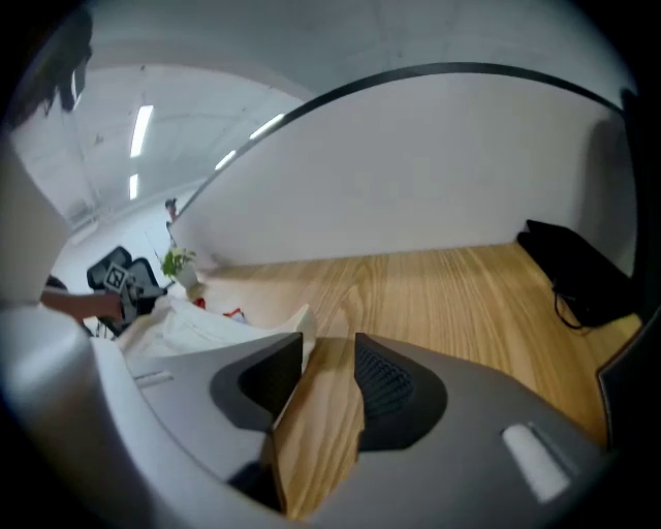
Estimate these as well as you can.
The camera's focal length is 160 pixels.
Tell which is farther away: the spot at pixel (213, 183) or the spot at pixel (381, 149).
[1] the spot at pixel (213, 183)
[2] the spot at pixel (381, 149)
[1] the spot at pixel (213, 183)
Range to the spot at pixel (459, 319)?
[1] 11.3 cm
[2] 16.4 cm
[1] 11.3 cm
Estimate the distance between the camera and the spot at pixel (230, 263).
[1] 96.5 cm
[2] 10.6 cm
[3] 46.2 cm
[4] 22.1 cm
[3] 46.2 cm
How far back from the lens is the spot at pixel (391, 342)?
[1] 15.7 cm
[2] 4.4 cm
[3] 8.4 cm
[3] 8.4 cm
